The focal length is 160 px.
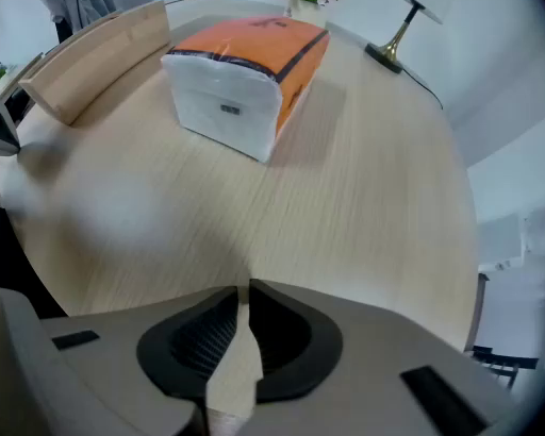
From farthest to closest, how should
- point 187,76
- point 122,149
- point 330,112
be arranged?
1. point 330,112
2. point 122,149
3. point 187,76

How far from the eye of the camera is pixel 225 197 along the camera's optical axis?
0.119 m

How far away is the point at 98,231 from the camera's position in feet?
0.289

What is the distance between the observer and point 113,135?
9.9cm

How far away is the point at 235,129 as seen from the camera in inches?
4.22

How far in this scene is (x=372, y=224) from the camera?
5.86 inches

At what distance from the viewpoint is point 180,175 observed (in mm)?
113

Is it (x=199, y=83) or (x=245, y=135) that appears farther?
(x=245, y=135)

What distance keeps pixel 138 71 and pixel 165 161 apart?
16.0cm

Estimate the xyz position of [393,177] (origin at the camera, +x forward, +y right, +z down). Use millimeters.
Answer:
(169, 144, -45)

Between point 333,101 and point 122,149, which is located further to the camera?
point 333,101

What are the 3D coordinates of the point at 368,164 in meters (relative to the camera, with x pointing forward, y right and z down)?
(0.161, 0.107, -0.056)

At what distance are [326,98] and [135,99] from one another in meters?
0.224

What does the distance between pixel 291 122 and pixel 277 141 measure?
3.0 centimetres

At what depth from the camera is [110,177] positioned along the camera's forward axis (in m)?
0.096

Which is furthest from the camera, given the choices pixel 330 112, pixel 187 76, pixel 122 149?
pixel 330 112

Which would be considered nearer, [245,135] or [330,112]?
[245,135]

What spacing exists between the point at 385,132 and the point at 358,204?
0.131 meters

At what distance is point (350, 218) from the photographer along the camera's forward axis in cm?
14.3

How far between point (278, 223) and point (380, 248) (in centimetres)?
10.7

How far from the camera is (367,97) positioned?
19.1cm

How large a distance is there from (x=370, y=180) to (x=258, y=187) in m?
0.121

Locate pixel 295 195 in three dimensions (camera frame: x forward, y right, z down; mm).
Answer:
(133, 19, -19)
